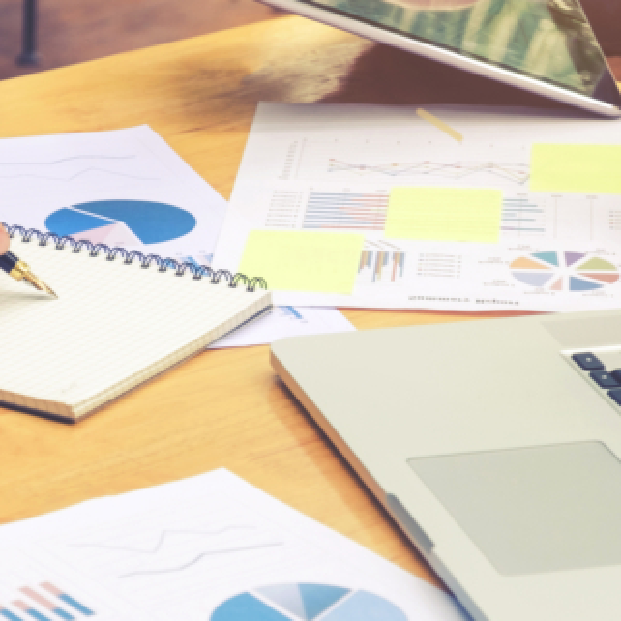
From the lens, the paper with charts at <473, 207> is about twenty-eight inches away.
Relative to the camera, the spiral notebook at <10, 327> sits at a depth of twenty-two inches.
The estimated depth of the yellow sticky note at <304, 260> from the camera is twenty-six inches.
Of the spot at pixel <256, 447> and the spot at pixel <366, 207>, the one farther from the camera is the spot at pixel <366, 207>.
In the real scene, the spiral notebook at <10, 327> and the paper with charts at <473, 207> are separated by nine inches, point to point.
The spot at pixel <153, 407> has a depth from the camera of twenty-one inches.
